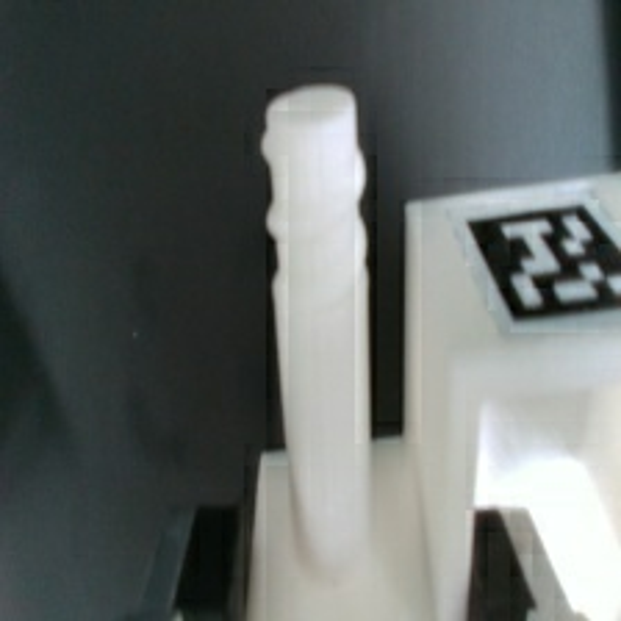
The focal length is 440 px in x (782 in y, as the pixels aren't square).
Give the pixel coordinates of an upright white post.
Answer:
(322, 306)

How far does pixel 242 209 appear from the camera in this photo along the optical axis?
5.43 inches

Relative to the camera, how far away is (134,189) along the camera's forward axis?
13.7 cm

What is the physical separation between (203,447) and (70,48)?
3.16 inches

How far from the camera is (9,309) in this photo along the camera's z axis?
14.0 centimetres

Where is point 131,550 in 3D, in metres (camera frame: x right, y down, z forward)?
(-0.063, 0.047, 0.151)

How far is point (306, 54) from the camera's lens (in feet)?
0.436

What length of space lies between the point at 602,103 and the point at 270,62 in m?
0.103

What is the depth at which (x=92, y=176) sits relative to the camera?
13.6cm

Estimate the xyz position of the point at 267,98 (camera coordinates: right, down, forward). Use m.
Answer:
(-0.015, -0.036, 0.134)

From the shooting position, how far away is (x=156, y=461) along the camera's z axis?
148mm

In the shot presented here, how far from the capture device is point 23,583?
0.497 feet

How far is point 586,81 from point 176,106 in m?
0.126

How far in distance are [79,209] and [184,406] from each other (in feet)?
0.156

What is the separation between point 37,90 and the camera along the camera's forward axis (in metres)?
0.133
